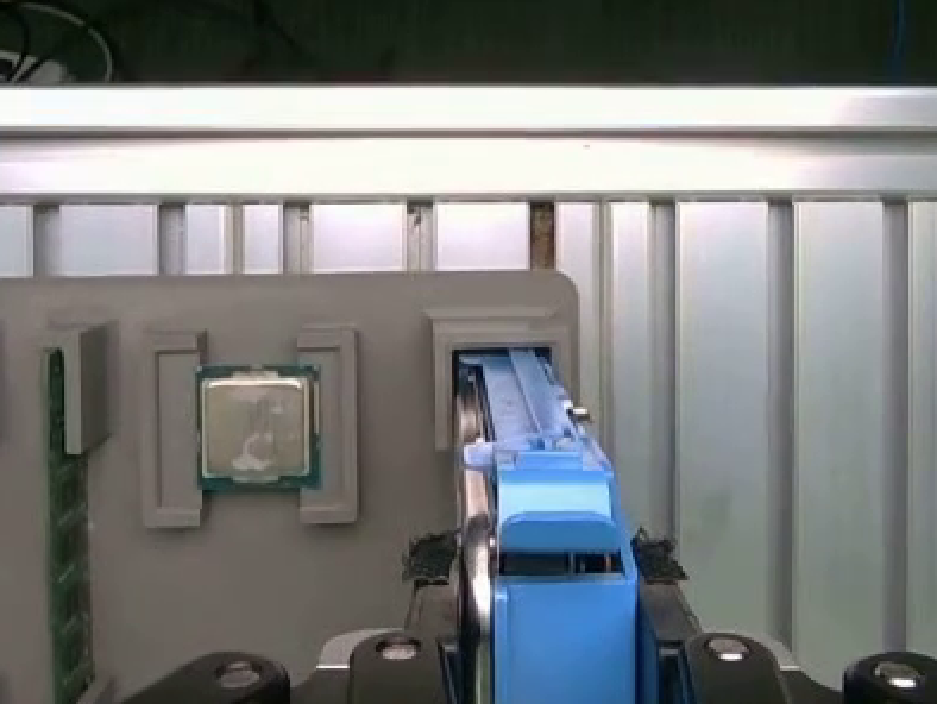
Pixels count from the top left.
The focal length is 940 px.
If you measured from the camera, would the disk or the grey parts holder be closer? The disk.
Depth reading at the memory stick? 10.6 in.
How far from the camera would you say the processor chip is? 11.0 in.
Give me the width of the processor chip, please. 1.4 in.
